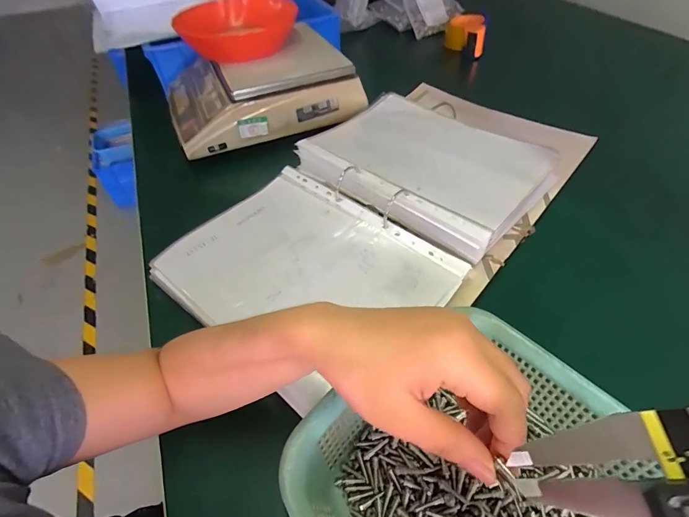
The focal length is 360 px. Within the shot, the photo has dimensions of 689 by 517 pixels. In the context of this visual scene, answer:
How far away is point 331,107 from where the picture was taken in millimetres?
606

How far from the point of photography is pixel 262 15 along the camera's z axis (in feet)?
2.055

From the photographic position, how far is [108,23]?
734mm

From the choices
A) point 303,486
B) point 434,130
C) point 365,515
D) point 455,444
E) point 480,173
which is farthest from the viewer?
point 434,130

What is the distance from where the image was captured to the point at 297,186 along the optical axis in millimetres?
508

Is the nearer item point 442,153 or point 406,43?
point 442,153

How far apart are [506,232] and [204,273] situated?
1.244ft

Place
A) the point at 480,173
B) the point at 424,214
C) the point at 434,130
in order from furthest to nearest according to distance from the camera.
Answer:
the point at 434,130, the point at 480,173, the point at 424,214

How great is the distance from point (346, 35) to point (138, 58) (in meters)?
0.508

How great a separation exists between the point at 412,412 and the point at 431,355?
30 millimetres

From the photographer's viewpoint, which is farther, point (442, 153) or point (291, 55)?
point (291, 55)

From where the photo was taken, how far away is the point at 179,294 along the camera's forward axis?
0.402 metres

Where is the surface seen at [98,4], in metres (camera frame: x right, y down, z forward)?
(-0.462, -0.478, 0.678)

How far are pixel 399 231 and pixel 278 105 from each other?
0.292 metres

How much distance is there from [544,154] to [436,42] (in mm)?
579

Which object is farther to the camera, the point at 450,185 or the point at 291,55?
the point at 291,55

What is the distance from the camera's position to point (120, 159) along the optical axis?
1.324m

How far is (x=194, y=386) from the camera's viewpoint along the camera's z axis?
26.9 cm

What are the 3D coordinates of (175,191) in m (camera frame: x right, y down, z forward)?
(-0.274, -0.108, 0.583)

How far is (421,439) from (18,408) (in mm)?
218

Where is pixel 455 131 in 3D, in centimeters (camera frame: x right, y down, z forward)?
(17.5, -20.1, 56.9)

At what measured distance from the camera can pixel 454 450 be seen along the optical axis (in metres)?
0.174

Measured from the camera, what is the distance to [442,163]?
51.0cm
